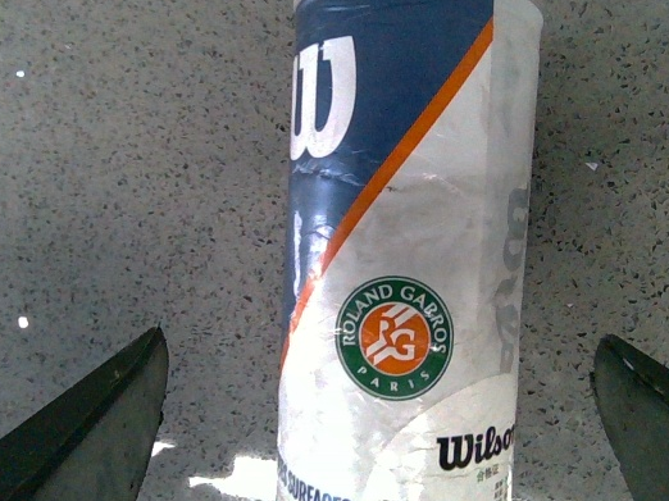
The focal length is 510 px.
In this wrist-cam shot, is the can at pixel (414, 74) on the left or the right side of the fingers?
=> right
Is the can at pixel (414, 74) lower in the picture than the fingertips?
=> no
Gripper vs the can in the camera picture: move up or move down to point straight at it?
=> up
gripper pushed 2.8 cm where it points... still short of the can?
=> yes
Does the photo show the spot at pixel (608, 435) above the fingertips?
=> no
